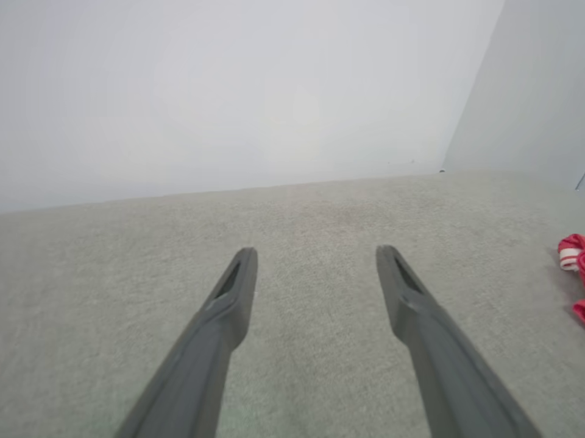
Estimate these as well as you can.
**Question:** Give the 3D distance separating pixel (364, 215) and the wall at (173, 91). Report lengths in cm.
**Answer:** Approximately 30.8 centimetres.

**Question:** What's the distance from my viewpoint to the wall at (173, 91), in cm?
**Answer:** Approximately 41.5 centimetres.

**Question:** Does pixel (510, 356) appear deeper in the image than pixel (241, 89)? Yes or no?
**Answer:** No.

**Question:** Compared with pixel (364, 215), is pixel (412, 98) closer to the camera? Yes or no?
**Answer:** No.

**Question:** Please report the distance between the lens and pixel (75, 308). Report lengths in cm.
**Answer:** Approximately 19.5 centimetres.

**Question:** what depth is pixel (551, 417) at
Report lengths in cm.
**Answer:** Approximately 15.5 centimetres.

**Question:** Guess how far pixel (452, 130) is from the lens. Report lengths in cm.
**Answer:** Approximately 66.6 centimetres.

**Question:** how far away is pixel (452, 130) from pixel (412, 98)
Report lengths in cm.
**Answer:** Approximately 16.8 centimetres.

